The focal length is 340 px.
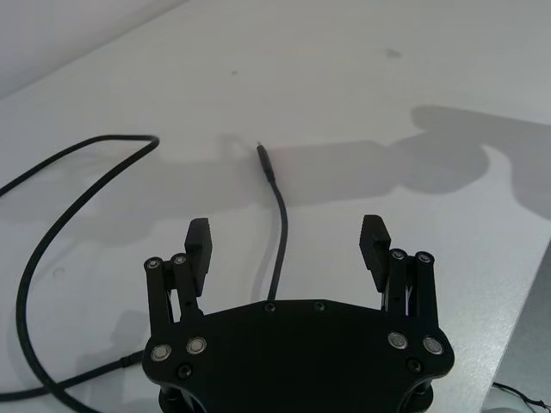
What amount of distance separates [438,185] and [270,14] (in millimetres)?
380

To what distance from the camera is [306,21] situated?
51.2 centimetres

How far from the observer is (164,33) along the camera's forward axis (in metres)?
0.495

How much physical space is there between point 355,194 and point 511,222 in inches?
5.64

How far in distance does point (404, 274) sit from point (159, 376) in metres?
0.104

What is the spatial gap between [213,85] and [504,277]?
371mm

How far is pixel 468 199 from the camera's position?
322mm

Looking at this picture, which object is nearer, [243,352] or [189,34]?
[243,352]

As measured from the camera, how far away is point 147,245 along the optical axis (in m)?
0.302

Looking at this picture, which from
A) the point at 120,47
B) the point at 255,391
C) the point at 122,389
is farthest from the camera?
the point at 120,47

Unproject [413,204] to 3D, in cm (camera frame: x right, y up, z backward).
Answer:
(13.1, 0.3, -31.9)

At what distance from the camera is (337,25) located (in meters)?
0.503

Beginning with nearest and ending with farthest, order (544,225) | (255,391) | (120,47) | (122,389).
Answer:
(255,391), (122,389), (544,225), (120,47)

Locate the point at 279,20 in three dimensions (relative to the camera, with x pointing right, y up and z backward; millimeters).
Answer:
(7, 287, -514)

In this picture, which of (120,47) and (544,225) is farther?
(120,47)

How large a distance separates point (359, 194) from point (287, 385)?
251mm

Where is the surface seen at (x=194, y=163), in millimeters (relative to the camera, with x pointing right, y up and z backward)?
(-84, 47, -354)

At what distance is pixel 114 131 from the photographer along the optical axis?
15.05 inches

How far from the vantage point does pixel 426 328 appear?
11.3cm

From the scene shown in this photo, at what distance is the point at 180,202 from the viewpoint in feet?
1.069

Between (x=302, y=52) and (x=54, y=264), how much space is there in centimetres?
39.0

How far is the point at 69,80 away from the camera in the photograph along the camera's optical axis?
0.436 metres
